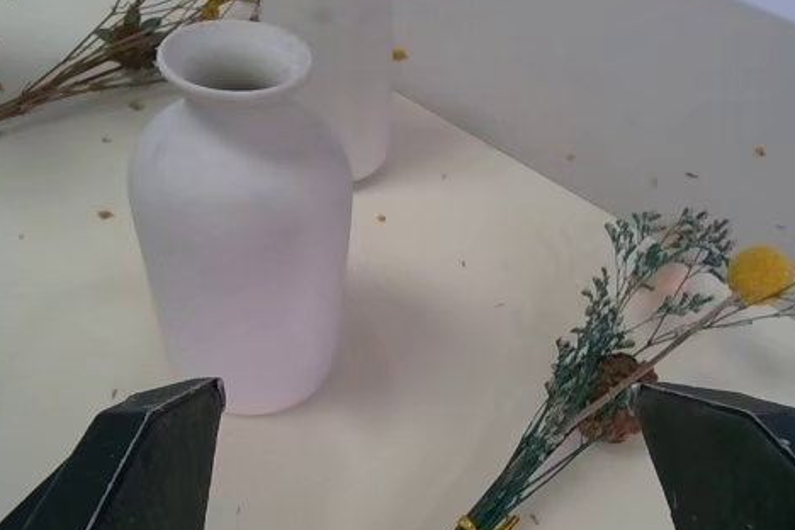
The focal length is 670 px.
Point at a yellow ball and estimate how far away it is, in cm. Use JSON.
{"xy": [761, 270], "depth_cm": 30.1}
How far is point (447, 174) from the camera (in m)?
0.423
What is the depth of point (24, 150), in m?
0.384
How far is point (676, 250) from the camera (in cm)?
37.8
